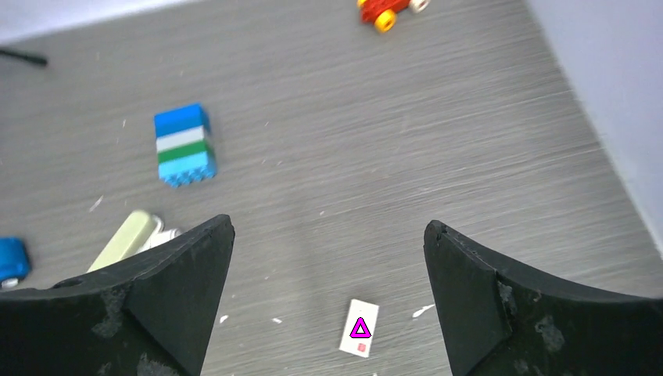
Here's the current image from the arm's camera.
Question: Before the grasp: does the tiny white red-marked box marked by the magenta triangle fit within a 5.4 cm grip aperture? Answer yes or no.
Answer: Yes.

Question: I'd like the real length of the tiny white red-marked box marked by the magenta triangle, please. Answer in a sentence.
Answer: A ruler laid along the tiny white red-marked box marked by the magenta triangle would read about 5.5 cm.

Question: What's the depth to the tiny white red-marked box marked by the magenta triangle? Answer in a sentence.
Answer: From the lens, the tiny white red-marked box marked by the magenta triangle is about 36.8 cm away.

